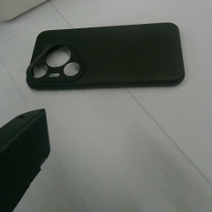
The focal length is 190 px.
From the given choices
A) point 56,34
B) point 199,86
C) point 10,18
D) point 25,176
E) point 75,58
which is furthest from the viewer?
point 10,18

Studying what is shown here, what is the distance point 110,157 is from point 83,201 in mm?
42

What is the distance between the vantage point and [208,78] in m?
0.185

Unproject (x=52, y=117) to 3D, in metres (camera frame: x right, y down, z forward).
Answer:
(-0.053, 0.011, 0.200)

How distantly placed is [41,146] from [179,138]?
0.124 metres

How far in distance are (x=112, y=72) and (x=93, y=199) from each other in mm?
119

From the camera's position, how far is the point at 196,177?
0.500ft

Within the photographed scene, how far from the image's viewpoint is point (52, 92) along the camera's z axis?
211 mm

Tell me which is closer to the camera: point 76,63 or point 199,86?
point 199,86

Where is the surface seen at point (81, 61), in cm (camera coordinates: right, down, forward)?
(-2.5, -4.7, 20.6)

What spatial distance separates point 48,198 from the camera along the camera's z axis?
0.170 meters

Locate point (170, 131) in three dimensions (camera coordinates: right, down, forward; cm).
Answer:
(5.9, 2.3, 17.2)

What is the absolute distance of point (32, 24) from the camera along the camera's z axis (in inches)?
10.17

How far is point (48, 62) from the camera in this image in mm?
222

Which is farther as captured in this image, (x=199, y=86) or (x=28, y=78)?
(x=28, y=78)

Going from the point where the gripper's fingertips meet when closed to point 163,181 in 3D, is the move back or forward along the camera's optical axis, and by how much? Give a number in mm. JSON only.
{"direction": "forward", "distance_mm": 45}

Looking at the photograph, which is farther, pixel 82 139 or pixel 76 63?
pixel 76 63

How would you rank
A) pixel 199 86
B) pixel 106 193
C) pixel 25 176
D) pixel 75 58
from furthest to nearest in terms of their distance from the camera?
1. pixel 75 58
2. pixel 199 86
3. pixel 106 193
4. pixel 25 176

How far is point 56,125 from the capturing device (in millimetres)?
195

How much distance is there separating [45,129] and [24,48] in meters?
0.187

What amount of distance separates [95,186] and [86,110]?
72mm

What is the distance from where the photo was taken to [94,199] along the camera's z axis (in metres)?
0.162

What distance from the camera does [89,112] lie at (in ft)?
0.636

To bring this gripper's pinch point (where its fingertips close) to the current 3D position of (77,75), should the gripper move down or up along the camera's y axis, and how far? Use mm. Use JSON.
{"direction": "up", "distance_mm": 37}

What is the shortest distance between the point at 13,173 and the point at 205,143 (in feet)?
0.495

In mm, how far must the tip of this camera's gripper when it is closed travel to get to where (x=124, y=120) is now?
73

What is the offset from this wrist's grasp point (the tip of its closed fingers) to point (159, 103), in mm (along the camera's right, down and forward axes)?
(32, -9, 73)
